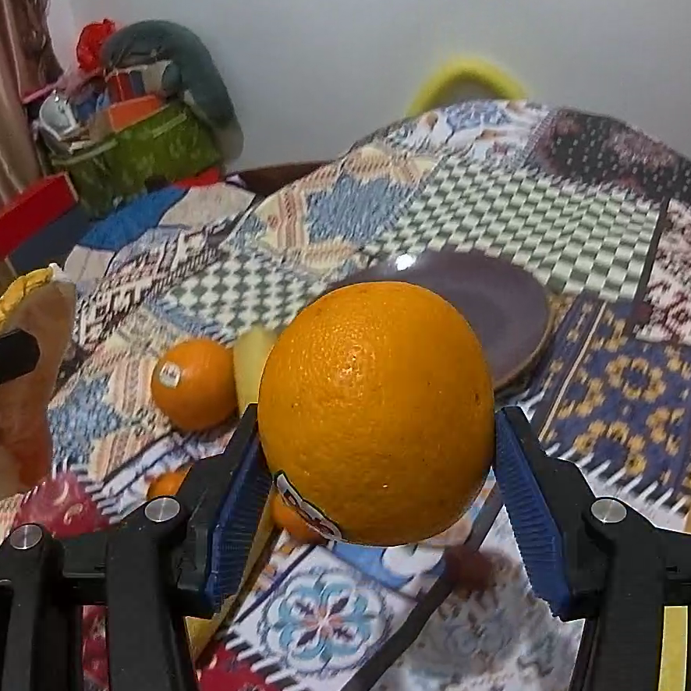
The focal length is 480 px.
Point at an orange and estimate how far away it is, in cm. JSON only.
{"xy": [375, 407], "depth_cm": 9.1}
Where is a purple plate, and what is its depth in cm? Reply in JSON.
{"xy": [503, 314], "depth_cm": 33.5}
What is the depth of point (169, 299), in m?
0.43
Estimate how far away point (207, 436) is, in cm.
30.3
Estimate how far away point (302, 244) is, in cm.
50.5
